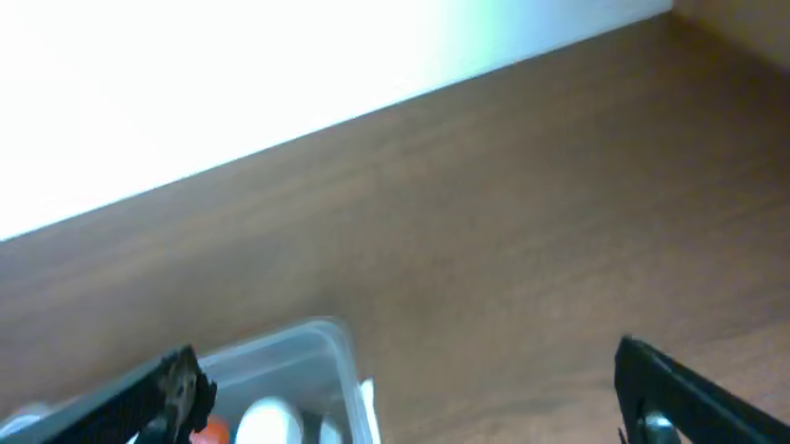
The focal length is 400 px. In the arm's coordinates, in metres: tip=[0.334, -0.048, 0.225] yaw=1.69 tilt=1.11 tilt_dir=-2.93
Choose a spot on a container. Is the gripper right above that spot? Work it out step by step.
Container: at (294, 365)
Where the gripper would land: below the image
Offset right in the image ≈ -0.105 m
Offset up in the image ≈ 0.066 m
Image right, in the arm's axes = (cos(yaw), sin(yaw)) = (cos(1.69), sin(1.69)) = (-0.119, 0.993)
Image up, in the arm's axes = (-sin(yaw), cos(yaw)) = (-0.993, -0.119)
Move = offset right * image right + offset up * image up = -0.105 * (-0.119, 0.993) + 0.066 * (-0.993, -0.119) = (-0.053, -0.112) m
New position = tip + move = (0.334, -0.048) + (-0.053, -0.112) = (0.281, -0.160) m
Length of the move = sqrt((-0.053)^2 + (-0.112)^2) = 0.124 m
Lined up (within 0.02 m)? 0.124 >= 0.02, so no
